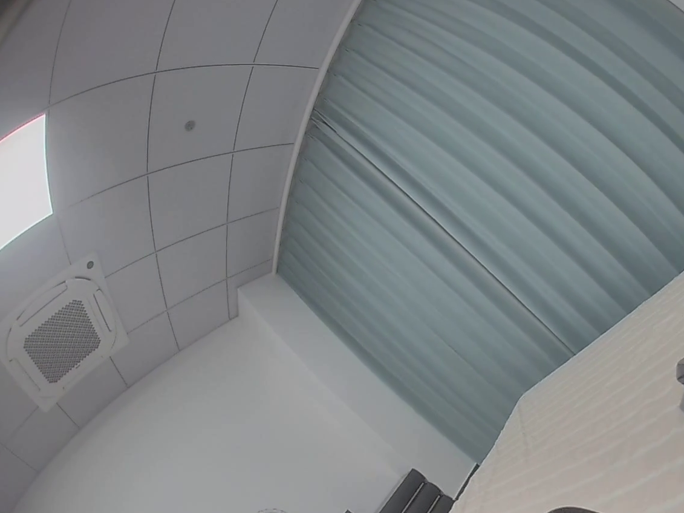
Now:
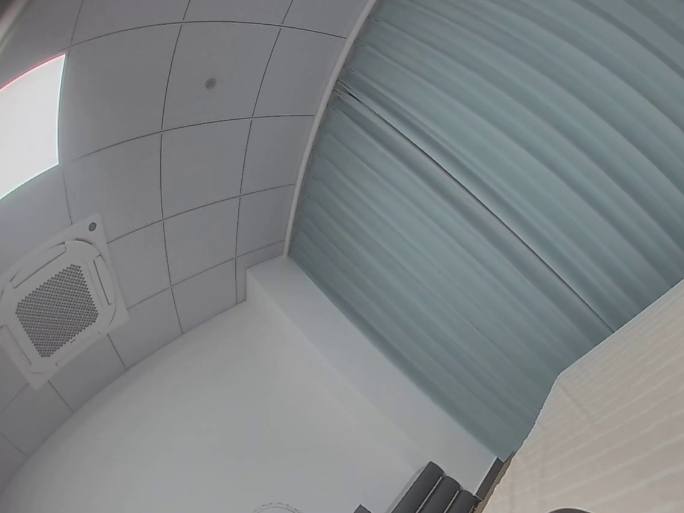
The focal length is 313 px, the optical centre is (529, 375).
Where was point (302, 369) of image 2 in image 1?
[292, 382]
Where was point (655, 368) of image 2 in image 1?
[578, 411]
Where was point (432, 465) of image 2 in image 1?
[414, 472]
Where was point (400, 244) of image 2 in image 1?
[378, 267]
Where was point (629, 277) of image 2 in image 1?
[588, 303]
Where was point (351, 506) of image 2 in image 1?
[339, 511]
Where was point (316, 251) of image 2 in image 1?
[302, 270]
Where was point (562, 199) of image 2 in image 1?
[522, 230]
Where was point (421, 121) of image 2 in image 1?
[391, 153]
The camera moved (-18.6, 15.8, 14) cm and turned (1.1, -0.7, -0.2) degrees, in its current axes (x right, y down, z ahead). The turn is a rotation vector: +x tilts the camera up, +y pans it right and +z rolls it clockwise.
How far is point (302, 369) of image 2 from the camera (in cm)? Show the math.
Same point in image 1: (292, 382)
Lens distortion: too large to triangulate
Estimated depth ~ 244.6 cm
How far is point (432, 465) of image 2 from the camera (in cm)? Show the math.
Same point in image 1: (414, 472)
Lens distortion: too large to triangulate
Estimated depth ~ 248.7 cm
